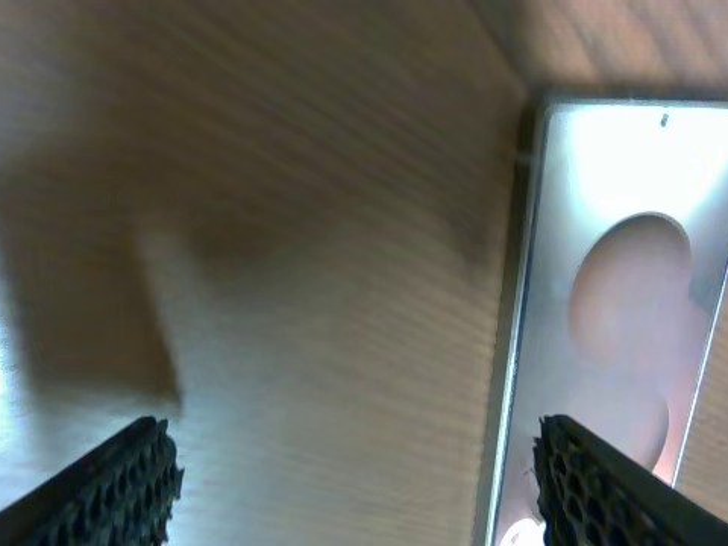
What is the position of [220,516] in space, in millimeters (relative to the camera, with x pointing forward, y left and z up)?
(118, 35, -59)

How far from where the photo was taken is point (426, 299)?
0.124 m

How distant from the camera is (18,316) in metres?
0.089

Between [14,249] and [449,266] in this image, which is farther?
[449,266]

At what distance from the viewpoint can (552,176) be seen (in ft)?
0.393

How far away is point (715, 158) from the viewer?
5.33 inches

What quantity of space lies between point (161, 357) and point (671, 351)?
0.477ft

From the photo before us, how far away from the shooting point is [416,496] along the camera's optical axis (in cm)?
14.2

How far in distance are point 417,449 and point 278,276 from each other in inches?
2.59

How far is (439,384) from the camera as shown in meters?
0.133

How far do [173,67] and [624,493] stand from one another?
0.100m

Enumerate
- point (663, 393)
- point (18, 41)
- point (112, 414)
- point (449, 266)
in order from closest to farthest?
1. point (18, 41)
2. point (112, 414)
3. point (449, 266)
4. point (663, 393)

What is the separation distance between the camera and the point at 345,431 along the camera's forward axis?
12.6cm

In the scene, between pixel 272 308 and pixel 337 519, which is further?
pixel 337 519

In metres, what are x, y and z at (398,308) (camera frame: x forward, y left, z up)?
(0.122, -0.008, -0.009)

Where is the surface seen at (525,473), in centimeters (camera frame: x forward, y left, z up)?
(15.2, -4.9, -6.2)

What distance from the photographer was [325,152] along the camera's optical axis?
0.104 metres

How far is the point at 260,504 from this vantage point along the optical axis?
0.122 metres

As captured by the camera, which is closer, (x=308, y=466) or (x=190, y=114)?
(x=190, y=114)

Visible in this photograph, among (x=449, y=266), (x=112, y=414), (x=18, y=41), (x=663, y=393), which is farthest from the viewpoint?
(x=663, y=393)

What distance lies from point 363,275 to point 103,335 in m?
0.056

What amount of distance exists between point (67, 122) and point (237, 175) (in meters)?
0.031
